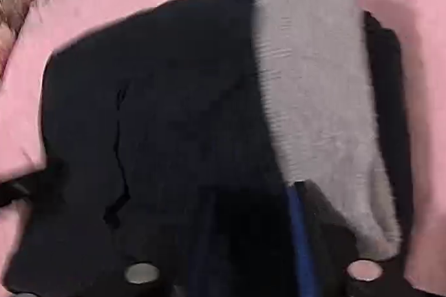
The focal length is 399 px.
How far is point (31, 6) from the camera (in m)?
0.575
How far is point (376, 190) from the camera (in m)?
0.121
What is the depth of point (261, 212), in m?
0.133
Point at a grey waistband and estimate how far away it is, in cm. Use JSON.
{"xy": [317, 89], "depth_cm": 13.6}
